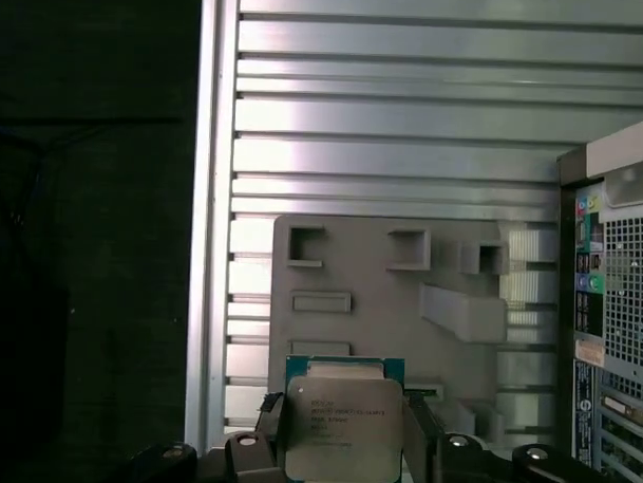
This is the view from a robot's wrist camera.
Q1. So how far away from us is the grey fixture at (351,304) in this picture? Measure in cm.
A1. 39.7 cm

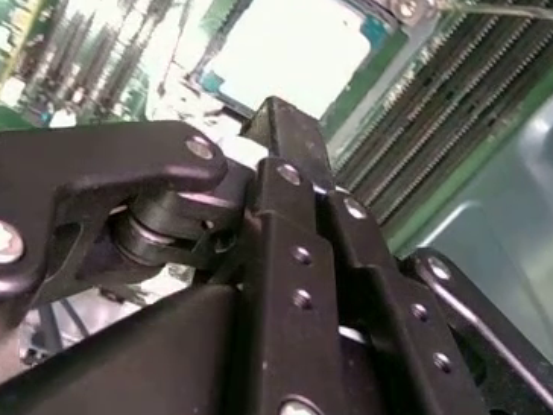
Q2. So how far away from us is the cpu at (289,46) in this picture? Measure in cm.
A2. 20.5 cm

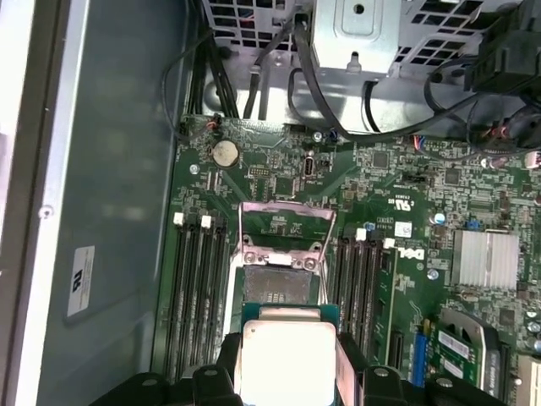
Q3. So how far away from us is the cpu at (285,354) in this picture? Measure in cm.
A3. 15.1 cm

